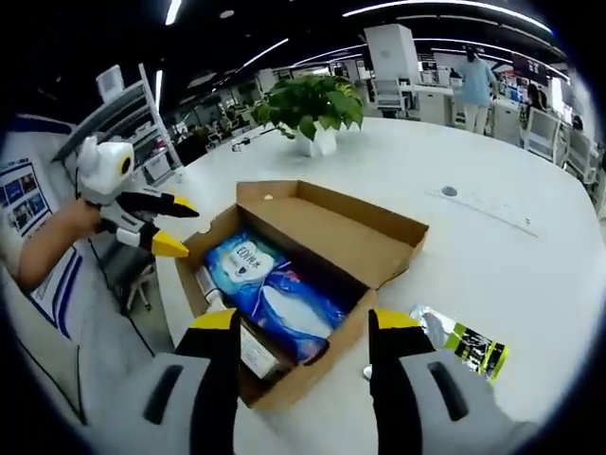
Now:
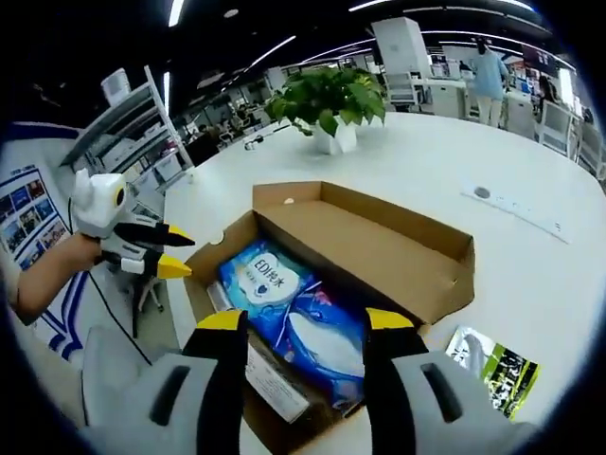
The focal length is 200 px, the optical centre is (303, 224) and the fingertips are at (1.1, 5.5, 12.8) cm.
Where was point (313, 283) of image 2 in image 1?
[284, 262]
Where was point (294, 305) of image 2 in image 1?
[267, 280]
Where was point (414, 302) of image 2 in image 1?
[367, 276]
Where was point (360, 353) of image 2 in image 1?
[320, 318]
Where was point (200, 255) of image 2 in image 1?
[190, 241]
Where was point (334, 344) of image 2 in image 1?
[299, 311]
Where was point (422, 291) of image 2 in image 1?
[373, 266]
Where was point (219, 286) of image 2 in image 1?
[205, 270]
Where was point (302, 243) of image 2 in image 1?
[279, 231]
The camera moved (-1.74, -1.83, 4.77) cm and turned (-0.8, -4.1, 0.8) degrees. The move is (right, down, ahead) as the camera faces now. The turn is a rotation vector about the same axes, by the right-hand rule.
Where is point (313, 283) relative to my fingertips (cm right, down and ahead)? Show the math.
Same point in image 1: (284, 262)
Lens distortion: small
Without the rotation = (284, 262) rotated by (0.8, 4.1, -0.8) degrees = (299, 259)
Shift in y = 259 - 283 = -24 px
Pixels from centre = 259 - 224 = 35 px
Depth = (focal length * move down - pixels from centre * move ahead) / shift = (200 * (-1.83) - 35 * 4.77) / (-24) = (-366 - 166.95) / (-24) = -532.95 / (-24) = 22.2 cm
Right of the camera ~ 1.1 cm
Down from the camera ~ 6.8 cm
From the fingertips = (right, down, depth) - fingertips = (1.1, 6.8, 22.2) - (1.1, 5.5, 12.8) = (0.0, 1.3, 9.4) cm
Between the fingers? no
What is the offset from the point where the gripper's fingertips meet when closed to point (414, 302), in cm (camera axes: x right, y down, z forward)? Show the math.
Same point in image 1: (367, 276)
Lens distortion: too large to triangulate
Estimated depth ~ 13.5 cm
Right of the camera ~ 8.9 cm
Down from the camera ~ 6.4 cm
From the fingertips = (right, down, depth) - fingertips = (8.9, 6.4, 13.5) - (1.1, 5.5, 12.8) = (7.8, 0.9, 0.7) cm
Between the fingers? no
